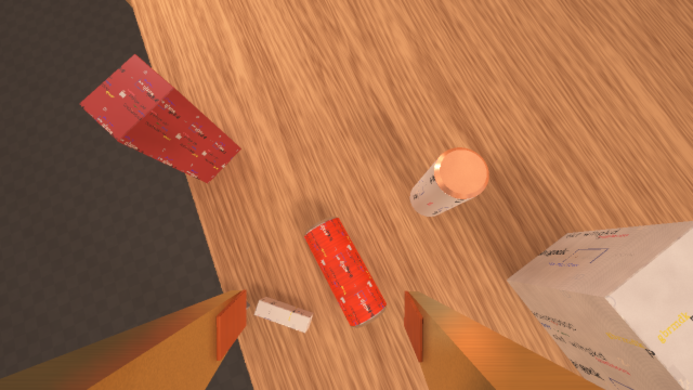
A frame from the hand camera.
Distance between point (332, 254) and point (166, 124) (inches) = 9.1
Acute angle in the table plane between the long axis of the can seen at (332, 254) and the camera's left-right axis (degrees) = 61
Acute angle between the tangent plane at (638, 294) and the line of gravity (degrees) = 90
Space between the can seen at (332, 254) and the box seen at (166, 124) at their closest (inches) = 6.7
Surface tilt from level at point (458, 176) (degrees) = 0
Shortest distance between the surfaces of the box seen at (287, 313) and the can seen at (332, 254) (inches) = 1.6
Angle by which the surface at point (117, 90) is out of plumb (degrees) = 90
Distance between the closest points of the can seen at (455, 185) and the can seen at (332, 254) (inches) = 3.9
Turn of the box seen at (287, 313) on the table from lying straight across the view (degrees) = 17
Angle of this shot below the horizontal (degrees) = 77
